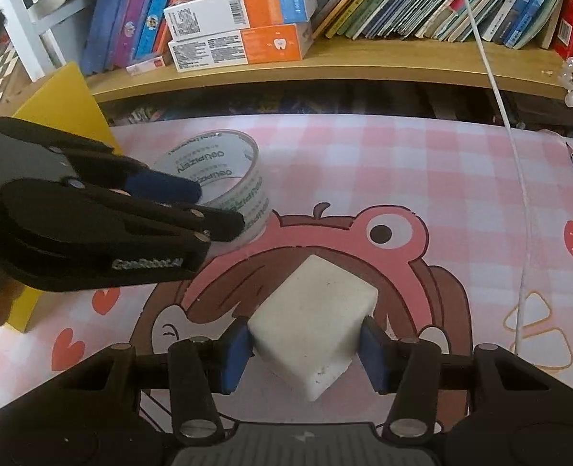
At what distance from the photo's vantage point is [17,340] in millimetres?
220

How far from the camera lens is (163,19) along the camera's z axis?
1.205 ft

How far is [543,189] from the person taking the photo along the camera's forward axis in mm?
214

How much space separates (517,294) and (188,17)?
1.200ft

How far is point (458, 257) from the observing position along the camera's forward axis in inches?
7.72

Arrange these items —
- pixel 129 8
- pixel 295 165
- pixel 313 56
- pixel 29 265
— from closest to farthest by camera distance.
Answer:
pixel 29 265, pixel 295 165, pixel 313 56, pixel 129 8

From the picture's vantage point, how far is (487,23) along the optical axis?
0.282 m

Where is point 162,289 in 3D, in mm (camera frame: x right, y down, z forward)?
(-82, 37, 225)

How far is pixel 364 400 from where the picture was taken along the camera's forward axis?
158 mm

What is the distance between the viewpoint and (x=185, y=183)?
19.8 cm

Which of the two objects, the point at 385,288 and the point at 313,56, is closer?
the point at 385,288

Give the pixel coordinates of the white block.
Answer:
(315,323)

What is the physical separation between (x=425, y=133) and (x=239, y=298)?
7.90 inches

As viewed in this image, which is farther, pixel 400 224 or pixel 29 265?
pixel 400 224

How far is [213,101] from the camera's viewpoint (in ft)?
1.539

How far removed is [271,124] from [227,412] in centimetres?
25.0

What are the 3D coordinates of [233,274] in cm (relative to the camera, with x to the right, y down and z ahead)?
(-3.4, 2.6, 22.2)
